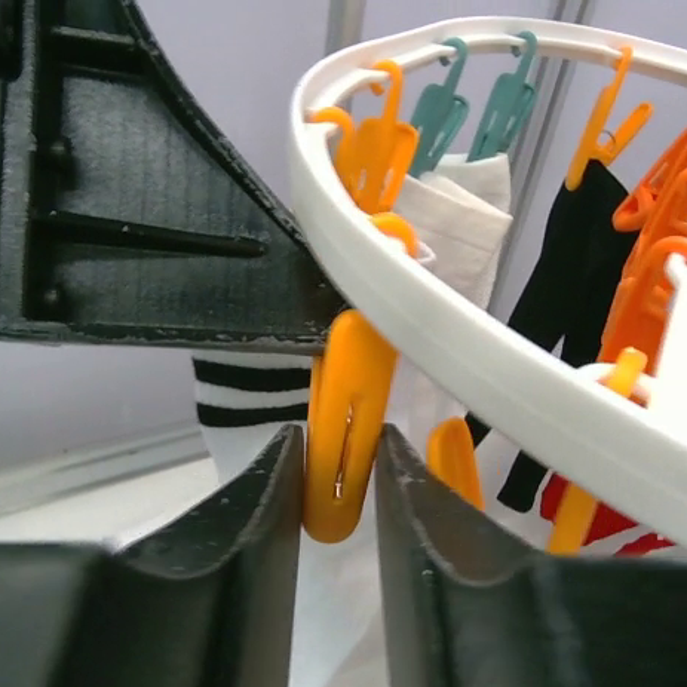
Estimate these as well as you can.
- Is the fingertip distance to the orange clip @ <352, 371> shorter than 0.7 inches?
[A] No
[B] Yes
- A
